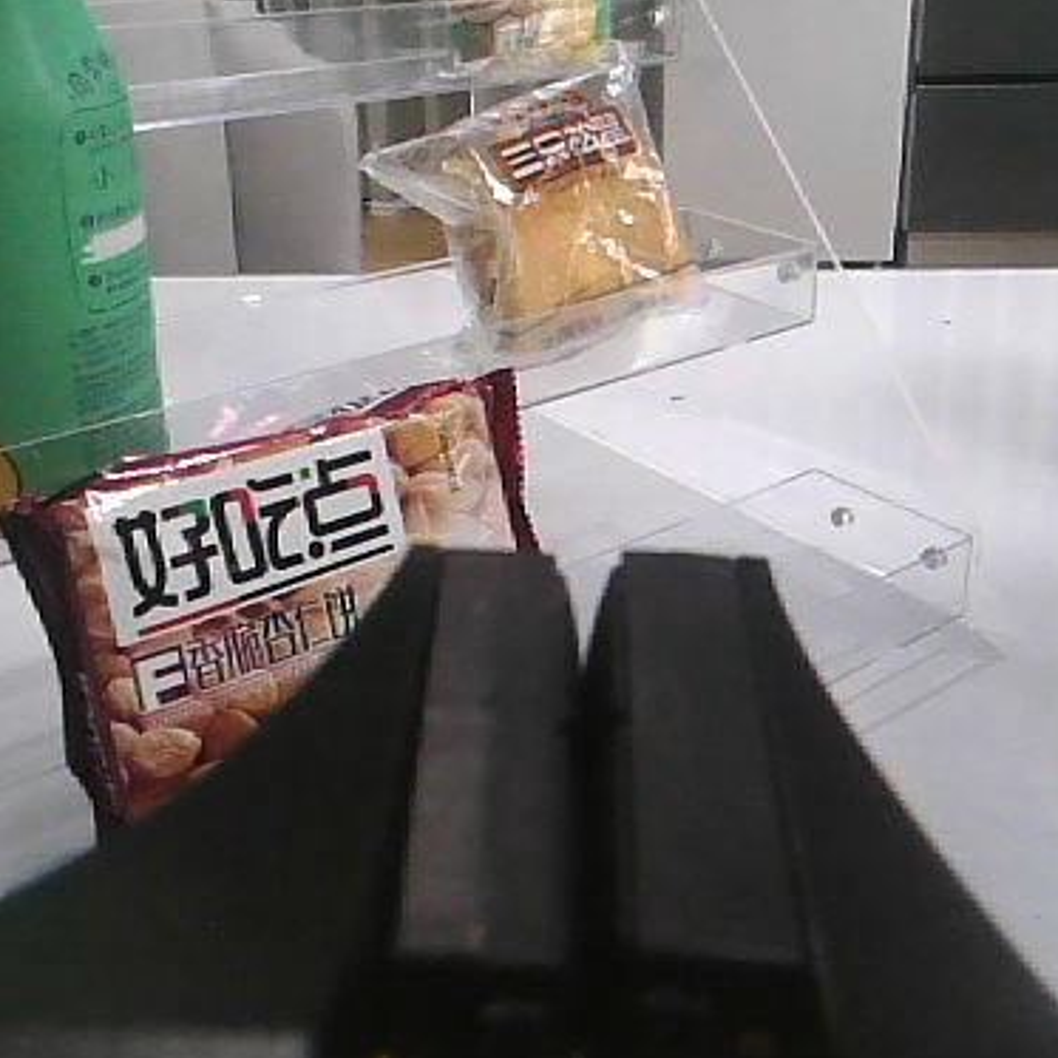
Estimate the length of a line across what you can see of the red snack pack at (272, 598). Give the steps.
Physical size: about 13.3 cm
Opposite edges: (58, 660), (530, 525)
Size in pixels = sqrt((530 - 58)^2 + (660 - 525)^2) = 491 px
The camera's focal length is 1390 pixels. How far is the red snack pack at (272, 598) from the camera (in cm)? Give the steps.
Distance from the camera = focal length * physical size / size in pixels = 1390 * 13.3 / 491 = 37.7 cm
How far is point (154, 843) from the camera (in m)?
0.074
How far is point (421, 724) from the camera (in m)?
0.088
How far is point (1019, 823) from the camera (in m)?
0.407
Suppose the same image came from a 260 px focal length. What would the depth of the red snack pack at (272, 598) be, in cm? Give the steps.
Distance from the camera = focal length * physical size / size in pixels = 260 * 13.3 / 491 = 7.0 cm
